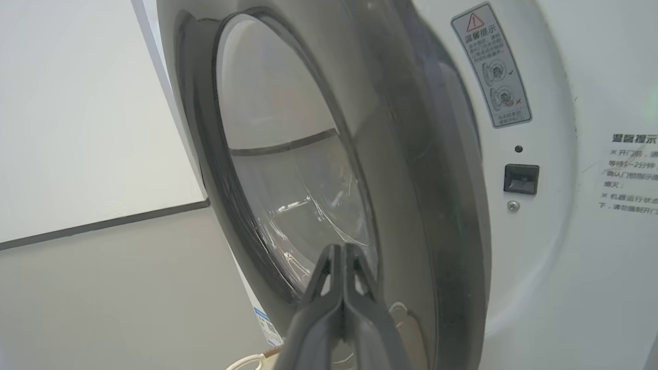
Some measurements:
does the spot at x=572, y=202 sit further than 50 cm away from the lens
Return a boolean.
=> False
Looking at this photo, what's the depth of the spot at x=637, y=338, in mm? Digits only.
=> 191
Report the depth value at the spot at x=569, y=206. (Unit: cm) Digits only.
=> 19.9
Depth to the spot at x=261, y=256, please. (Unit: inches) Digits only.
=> 18.0
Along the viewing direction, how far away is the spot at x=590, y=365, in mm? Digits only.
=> 218
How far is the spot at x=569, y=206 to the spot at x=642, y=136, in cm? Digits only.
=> 5.7
